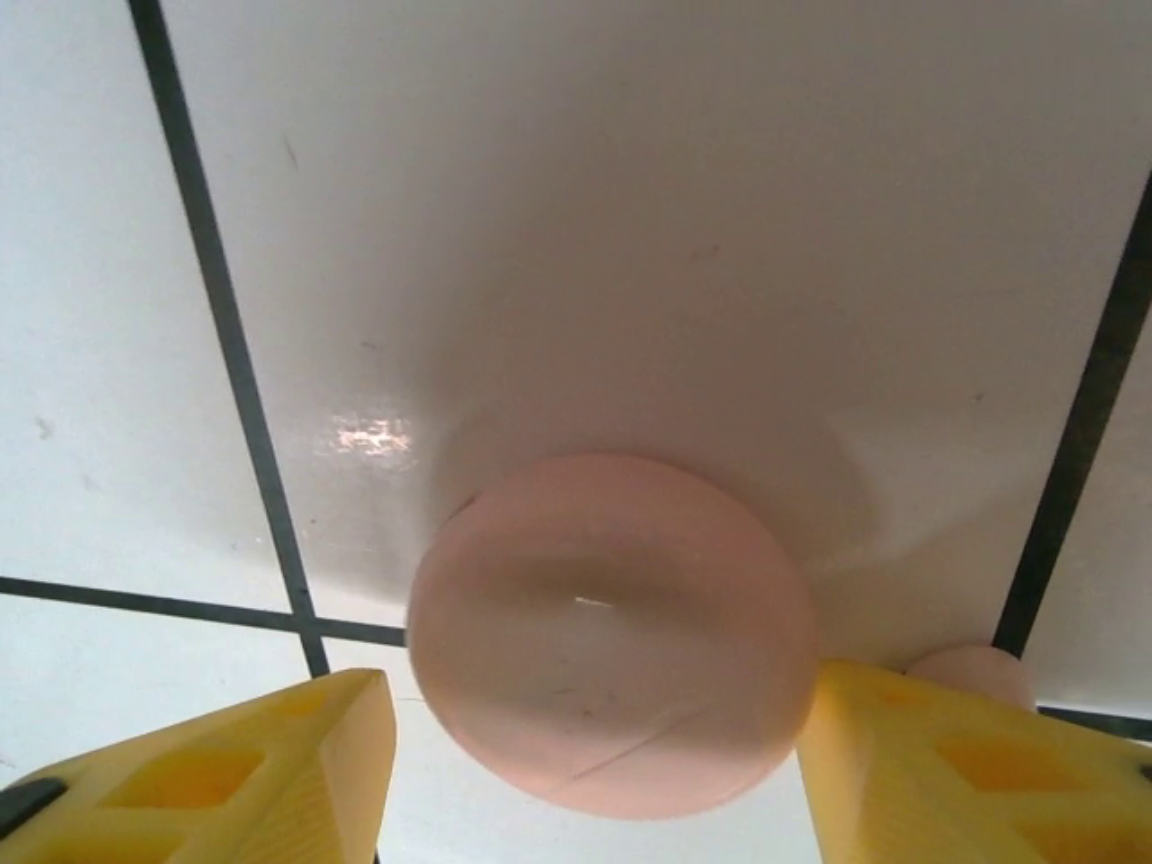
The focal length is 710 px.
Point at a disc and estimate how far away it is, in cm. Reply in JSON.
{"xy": [609, 594], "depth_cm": 7.3}
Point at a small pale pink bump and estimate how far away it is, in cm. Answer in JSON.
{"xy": [972, 670], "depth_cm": 8.6}
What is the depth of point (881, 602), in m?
0.09
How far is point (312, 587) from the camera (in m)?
0.11
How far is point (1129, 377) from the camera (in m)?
0.07
